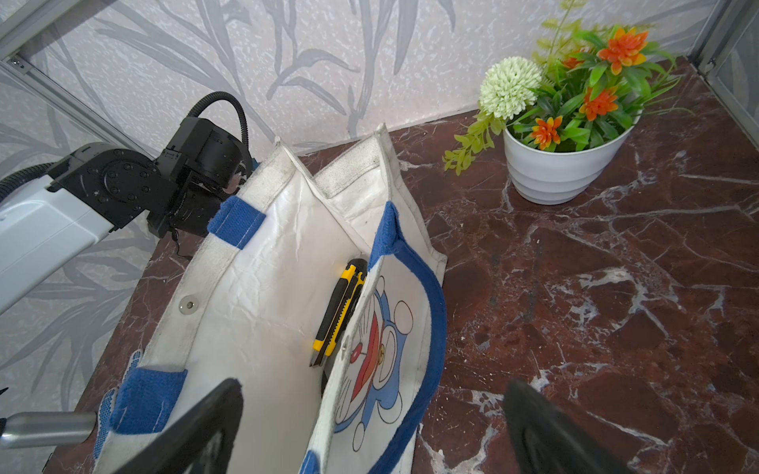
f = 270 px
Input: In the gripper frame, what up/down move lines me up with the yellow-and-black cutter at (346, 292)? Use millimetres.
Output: Down: 153 millimetres.
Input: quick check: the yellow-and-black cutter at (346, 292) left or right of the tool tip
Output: Left.
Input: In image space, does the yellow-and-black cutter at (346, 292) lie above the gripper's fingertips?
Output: Yes.
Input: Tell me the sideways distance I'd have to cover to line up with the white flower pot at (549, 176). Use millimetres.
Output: Right: 211 millimetres.
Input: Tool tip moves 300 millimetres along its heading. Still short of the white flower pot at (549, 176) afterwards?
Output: No.
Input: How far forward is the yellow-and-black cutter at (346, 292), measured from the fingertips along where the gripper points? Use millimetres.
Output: Approx. 256 millimetres.
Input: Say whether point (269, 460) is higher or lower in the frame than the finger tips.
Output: Lower.
